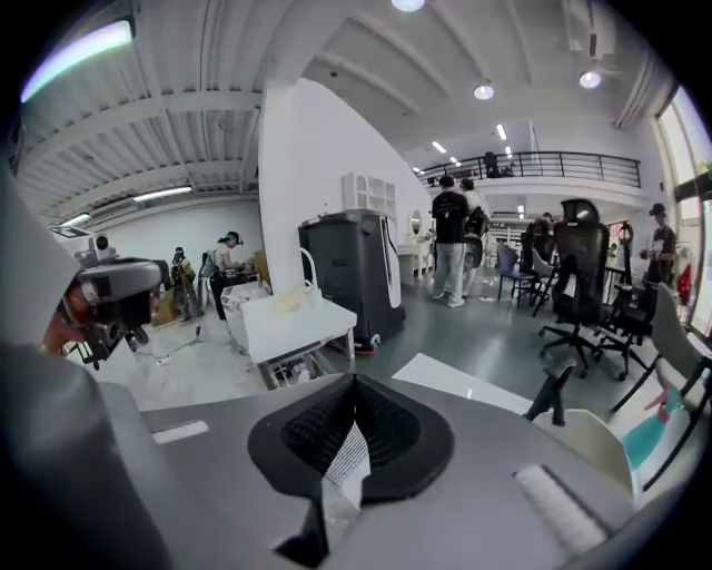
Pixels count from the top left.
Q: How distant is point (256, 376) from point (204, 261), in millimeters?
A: The distance is about 1707 millimeters.
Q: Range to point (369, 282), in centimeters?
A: Roughly 119.3 centimeters.
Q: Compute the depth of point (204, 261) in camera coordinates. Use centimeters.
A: Looks like 179.7 centimeters.
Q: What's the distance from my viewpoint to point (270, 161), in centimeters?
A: It's 98.1 centimeters away.
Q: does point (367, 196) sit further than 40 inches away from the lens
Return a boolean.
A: True
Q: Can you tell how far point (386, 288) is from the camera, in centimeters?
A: Close to 133.3 centimeters.
